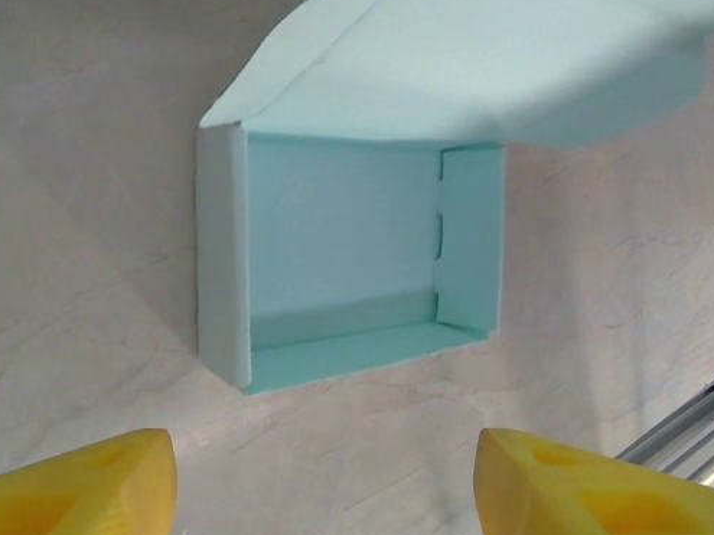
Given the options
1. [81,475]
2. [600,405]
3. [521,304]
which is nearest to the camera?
[81,475]

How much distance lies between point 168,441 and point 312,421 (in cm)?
21.1

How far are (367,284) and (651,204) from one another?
303 millimetres

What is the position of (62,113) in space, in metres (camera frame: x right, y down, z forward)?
(-0.110, -0.058, 0.202)

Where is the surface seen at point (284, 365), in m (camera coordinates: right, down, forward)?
(-0.033, 0.044, 0.254)

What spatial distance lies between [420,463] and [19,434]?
0.731 feet

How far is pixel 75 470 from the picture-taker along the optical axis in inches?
2.90

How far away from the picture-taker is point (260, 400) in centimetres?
27.2

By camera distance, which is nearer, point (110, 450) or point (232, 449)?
point (110, 450)

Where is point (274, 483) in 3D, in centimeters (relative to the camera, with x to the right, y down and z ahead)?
(-4.1, 10.7, 28.3)

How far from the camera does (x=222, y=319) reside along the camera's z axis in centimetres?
22.8

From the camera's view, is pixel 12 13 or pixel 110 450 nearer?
pixel 110 450

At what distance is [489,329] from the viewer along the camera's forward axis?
0.314m

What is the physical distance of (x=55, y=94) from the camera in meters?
0.200

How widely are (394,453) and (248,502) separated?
9.3cm

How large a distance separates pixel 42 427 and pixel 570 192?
0.353m

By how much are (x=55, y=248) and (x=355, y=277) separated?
14.5 cm

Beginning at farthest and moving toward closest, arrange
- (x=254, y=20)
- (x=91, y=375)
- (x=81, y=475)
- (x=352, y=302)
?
(x=352, y=302)
(x=254, y=20)
(x=91, y=375)
(x=81, y=475)

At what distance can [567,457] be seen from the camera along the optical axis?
8.1cm

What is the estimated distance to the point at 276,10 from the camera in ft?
0.824

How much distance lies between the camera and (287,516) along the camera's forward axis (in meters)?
0.291

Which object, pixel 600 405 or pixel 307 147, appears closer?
pixel 307 147

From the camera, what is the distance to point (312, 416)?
0.293 m
